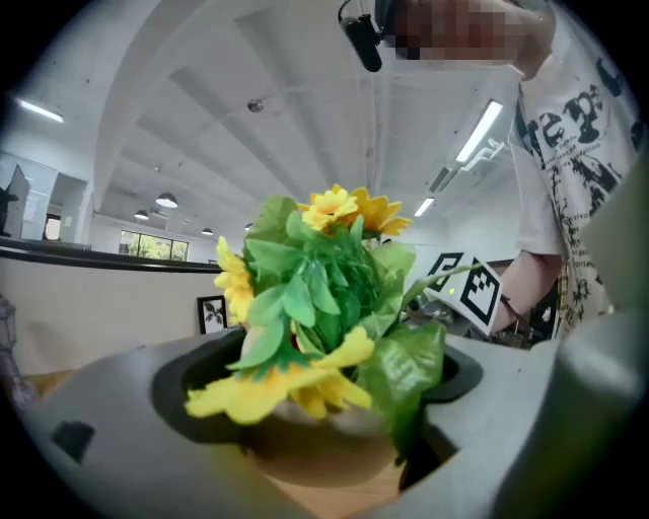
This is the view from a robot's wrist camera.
Question: Which one is more distant from the lens: the spot at pixel x=440, y=194 or the spot at pixel x=213, y=203?
Answer: I think the spot at pixel x=213, y=203.

Question: How far away does the spot at pixel x=413, y=135 sit from the point where this was shot? [m] A rough figure will do.
Answer: The camera is 2.0 metres from the spot at pixel x=413, y=135.

Question: Please compute the straight-line distance between the spot at pixel x=350, y=189 and the spot at pixel x=440, y=194. [m] A rough figure will do.
Answer: About 2.6 metres, straight-line.

Question: Is the distance from the camera to the spot at pixel x=350, y=189 greater than the distance to the spot at pixel x=224, y=221?
Answer: No

